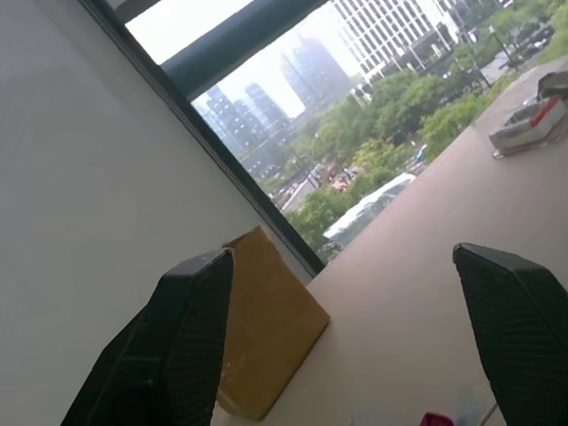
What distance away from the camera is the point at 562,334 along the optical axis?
6.2 cm

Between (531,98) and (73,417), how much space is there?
567 millimetres

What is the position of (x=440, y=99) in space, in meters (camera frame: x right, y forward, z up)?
(0.488, 1.280, 0.354)

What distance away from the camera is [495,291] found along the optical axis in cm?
8.1

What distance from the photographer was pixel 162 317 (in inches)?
2.72

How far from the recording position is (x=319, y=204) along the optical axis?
1.010 metres

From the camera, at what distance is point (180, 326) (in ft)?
0.220

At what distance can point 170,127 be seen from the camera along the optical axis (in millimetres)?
727

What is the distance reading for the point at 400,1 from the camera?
1185 millimetres

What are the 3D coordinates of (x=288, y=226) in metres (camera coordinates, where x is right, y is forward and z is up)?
(0.008, 0.764, -0.025)

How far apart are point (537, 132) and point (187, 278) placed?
1.674 feet

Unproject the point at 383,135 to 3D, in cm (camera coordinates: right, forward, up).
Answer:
(27.8, 115.7, 21.6)

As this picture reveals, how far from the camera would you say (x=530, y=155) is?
0.447m

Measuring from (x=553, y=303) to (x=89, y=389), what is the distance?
0.248 feet

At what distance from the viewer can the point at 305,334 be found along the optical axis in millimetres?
413

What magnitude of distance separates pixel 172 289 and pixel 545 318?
0.063 metres
